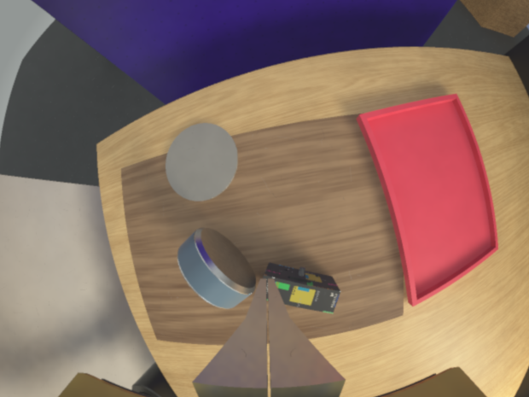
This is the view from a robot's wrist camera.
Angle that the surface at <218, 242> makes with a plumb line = 0 deg
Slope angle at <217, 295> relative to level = 28 deg
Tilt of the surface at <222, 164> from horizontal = 0 deg
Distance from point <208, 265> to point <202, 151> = 14.8 centimetres
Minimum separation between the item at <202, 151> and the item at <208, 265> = 4.0 centimetres
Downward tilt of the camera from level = 83 deg
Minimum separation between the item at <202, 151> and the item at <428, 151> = 15.3 centimetres
